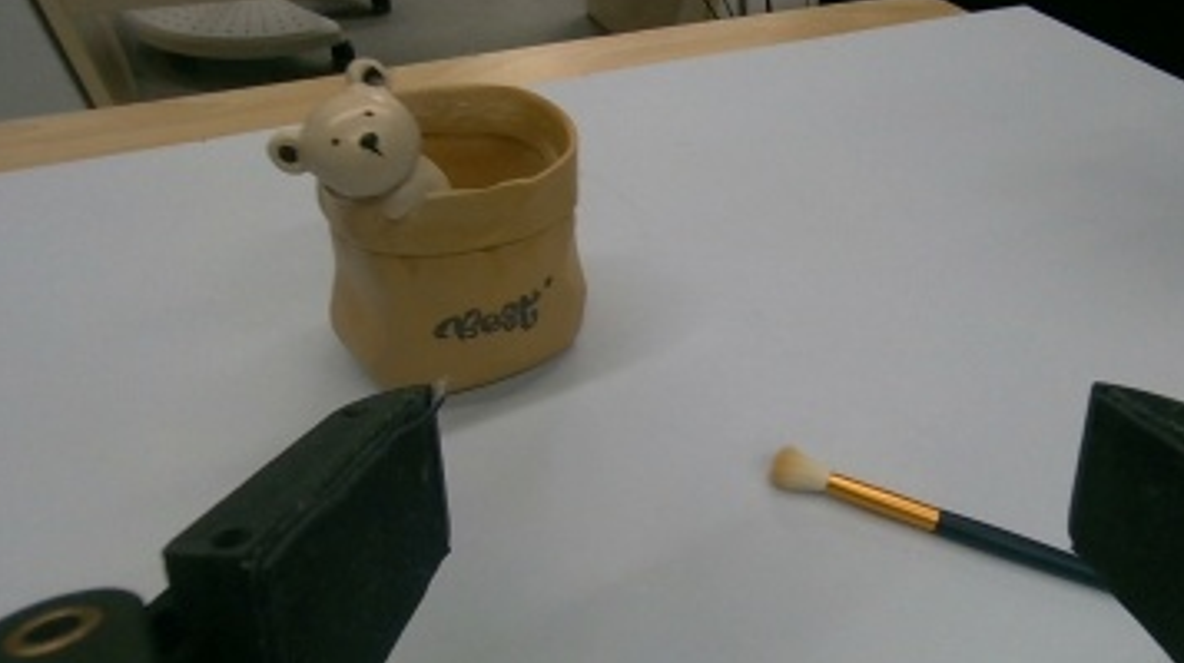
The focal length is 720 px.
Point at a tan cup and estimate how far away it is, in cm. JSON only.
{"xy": [462, 280], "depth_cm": 21.1}
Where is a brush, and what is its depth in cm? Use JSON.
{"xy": [804, 475], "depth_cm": 22.7}
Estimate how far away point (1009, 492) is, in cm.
23.9
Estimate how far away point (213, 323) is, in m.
0.259
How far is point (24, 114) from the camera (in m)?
1.108
